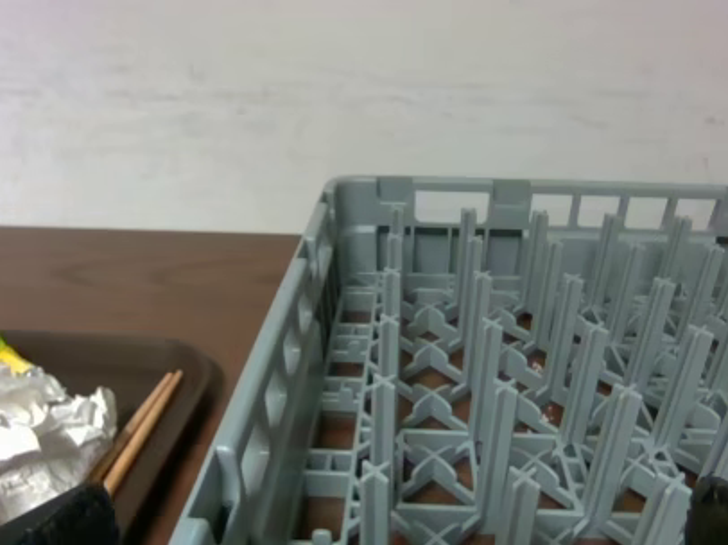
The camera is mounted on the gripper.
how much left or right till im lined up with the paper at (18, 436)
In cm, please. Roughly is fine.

18 cm to the left.

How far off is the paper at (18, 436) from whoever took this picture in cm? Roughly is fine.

Approximately 29 cm.

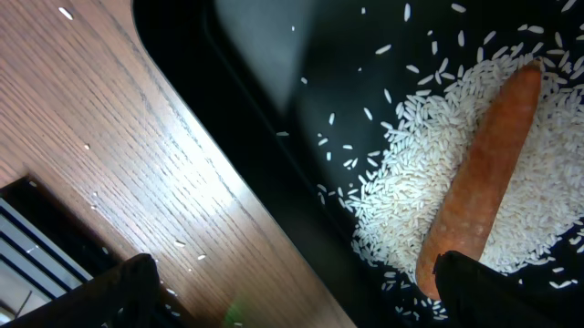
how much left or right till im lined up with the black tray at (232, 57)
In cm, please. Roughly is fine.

3 cm to the left.

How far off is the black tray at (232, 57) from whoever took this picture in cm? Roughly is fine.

Approximately 15 cm.

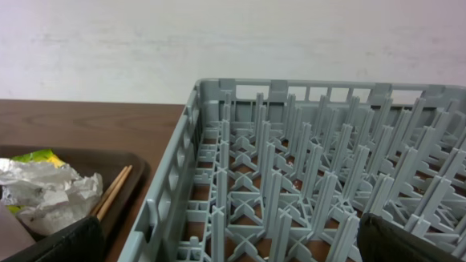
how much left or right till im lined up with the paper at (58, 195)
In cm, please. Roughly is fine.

18 cm to the left.

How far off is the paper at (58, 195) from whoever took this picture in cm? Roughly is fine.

Approximately 29 cm.

